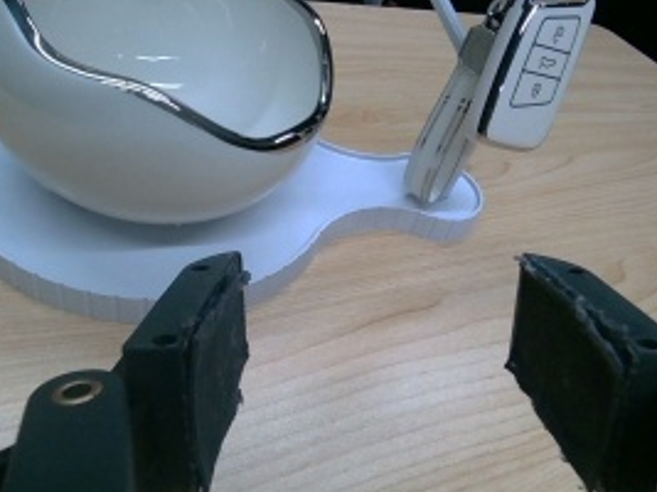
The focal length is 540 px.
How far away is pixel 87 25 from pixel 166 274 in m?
0.12

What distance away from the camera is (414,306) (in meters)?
0.25

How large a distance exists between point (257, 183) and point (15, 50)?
0.09 meters

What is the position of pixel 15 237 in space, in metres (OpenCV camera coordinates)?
(-0.121, -0.003, 0.207)

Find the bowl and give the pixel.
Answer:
[141, 79]

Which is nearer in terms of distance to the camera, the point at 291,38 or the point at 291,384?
the point at 291,384

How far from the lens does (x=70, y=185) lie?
0.18 metres

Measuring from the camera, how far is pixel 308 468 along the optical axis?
0.602 ft

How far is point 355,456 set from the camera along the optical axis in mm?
190

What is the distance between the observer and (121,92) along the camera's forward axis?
15.8 centimetres

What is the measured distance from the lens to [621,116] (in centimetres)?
47.0

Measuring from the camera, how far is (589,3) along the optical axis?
21.2 centimetres

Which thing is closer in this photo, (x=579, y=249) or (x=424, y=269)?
(x=424, y=269)

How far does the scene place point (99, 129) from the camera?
165 millimetres

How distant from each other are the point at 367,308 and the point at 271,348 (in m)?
0.05

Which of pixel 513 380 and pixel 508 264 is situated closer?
pixel 513 380

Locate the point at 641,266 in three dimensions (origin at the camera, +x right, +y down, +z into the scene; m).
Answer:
(0.187, 0.013, 0.317)

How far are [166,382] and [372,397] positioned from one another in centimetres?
15.1
